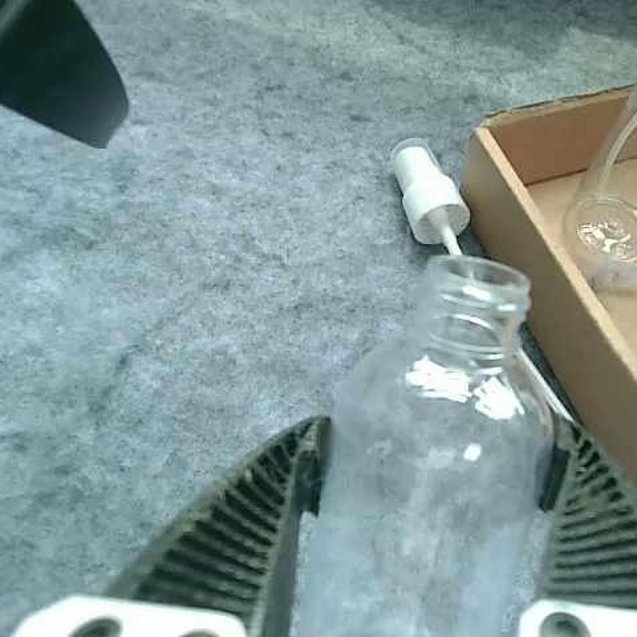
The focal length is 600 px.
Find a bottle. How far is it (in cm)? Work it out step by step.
Pixel: (439, 441)
Edges: (330, 436), (535, 473)
Size in pixels = √((535 - 330)² + (473 - 436)²) = 208 px
Real size ≈ 4.0 cm
Distance = focal length · real size / size in pixels = 600 · 4.0 / 208 = 11.5 cm
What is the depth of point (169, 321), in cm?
20.7
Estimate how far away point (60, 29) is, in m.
0.094
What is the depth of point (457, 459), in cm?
10.8
